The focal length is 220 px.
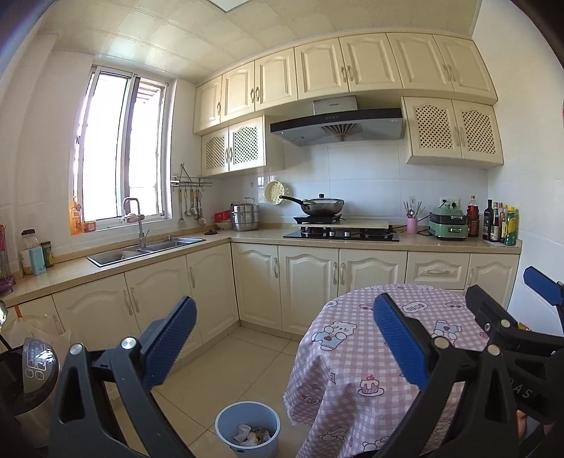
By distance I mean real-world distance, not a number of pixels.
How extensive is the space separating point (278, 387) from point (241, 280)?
0.858 meters

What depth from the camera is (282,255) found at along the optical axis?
1447 millimetres

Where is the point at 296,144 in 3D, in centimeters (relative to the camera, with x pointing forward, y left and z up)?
(182.5, -11.3, 80.9)

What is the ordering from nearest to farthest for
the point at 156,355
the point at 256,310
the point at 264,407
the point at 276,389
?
the point at 156,355, the point at 264,407, the point at 276,389, the point at 256,310

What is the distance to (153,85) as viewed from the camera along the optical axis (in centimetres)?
149.0

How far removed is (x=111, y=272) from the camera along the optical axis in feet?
2.605

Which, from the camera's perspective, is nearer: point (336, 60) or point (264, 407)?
point (264, 407)

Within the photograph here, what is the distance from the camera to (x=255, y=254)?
5.071 feet

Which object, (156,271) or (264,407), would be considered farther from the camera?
(156,271)

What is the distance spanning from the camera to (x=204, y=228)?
207.0 centimetres

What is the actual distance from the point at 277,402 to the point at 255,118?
81.91 inches

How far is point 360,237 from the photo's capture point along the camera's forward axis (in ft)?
4.336

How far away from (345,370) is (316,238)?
1.057m

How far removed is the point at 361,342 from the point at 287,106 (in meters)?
1.620

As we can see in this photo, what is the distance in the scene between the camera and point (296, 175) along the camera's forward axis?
193.2 cm

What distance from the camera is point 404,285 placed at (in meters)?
0.736

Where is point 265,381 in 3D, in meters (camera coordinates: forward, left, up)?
(1.108, 0.110, -0.892)
